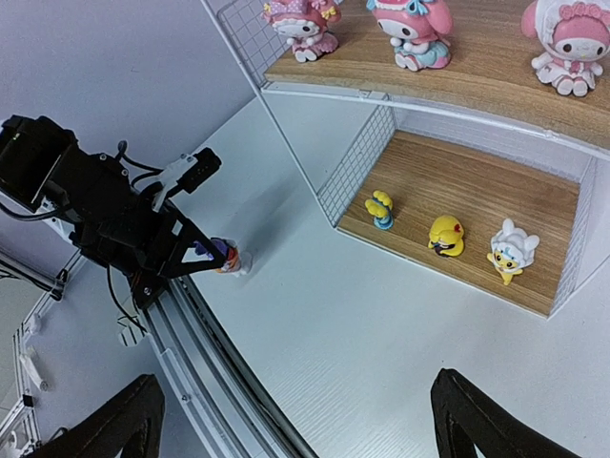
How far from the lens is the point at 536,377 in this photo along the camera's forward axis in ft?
0.843

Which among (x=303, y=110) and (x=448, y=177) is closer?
(x=448, y=177)

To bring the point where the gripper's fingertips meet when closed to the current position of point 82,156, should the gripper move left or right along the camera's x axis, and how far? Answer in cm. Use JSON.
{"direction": "left", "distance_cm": 17.1}

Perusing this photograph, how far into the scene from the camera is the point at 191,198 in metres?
0.606

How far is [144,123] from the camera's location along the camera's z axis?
1.952ft

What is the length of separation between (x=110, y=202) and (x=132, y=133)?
0.428 meters

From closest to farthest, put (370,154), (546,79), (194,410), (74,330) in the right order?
(546,79), (194,410), (370,154), (74,330)

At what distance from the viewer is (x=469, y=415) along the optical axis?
69 millimetres

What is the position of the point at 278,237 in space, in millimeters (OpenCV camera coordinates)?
(-28, 11, 479)

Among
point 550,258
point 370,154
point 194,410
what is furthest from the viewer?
point 370,154

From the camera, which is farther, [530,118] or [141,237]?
[141,237]

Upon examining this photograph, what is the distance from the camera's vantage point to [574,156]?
34.4 centimetres

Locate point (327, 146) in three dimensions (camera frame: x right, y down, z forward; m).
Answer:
(0.049, -0.138, 0.533)

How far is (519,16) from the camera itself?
17.4cm

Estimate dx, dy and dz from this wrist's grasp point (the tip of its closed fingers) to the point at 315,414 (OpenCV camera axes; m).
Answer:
(0.020, 0.159, 0.240)

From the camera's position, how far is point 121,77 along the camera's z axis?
513mm

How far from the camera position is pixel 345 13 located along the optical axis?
10.29 inches

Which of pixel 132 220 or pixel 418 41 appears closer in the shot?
pixel 418 41

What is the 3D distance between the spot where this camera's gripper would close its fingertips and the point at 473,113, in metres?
0.168

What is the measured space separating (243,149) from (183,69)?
0.214m

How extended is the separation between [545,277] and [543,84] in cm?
24.7

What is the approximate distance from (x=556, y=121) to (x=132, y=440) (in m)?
0.223

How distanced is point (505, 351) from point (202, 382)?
1.231ft

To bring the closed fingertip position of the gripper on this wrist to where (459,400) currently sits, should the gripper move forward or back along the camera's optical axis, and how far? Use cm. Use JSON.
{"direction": "back", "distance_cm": 1.8}

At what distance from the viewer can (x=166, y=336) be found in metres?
0.453

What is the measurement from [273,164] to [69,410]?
0.622m

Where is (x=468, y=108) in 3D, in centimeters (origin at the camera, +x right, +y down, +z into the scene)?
(9.6, -6.9, 16.0)
